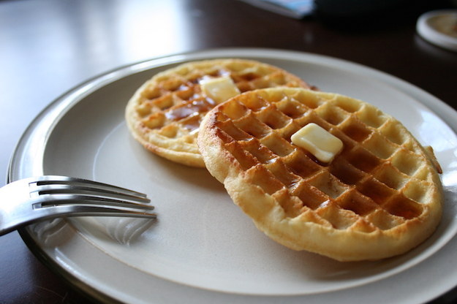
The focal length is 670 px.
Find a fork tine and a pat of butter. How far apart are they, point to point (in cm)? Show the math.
Fork tine: pixel (88, 201), depth ~ 25.4 cm
Pat of butter: pixel (318, 142), depth ~ 27.3 cm
Difference in the image plane ~ 9.3 cm
Depth difference = 27.3 - 25.4 = 1.9 cm
Total distance = sqrt(difference in the image plane**2 + depth difference**2) = sqrt(9.3**2 + 1.9**2) = 9.5 cm
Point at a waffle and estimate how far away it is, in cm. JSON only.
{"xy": [316, 191], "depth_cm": 25.5}
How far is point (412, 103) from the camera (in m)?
0.329
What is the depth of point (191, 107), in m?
0.324
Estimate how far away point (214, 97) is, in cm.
32.1
